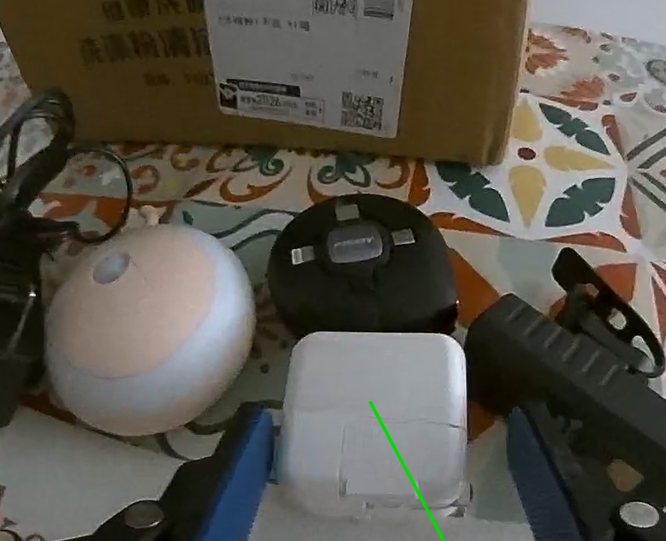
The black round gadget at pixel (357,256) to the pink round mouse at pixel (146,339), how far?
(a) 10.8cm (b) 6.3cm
b
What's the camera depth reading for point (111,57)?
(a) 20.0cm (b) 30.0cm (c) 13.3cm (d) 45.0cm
a
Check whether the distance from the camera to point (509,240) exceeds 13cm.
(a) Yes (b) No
a
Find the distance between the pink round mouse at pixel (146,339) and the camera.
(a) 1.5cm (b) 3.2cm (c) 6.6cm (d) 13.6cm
d
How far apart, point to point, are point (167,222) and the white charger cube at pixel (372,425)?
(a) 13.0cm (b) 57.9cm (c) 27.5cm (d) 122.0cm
a
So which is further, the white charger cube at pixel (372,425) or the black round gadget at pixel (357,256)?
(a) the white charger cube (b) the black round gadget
b
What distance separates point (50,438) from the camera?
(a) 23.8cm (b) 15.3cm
b
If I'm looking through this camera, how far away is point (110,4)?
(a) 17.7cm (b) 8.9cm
a
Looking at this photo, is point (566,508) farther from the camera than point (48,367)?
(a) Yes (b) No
b
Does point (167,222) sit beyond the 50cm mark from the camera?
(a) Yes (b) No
b
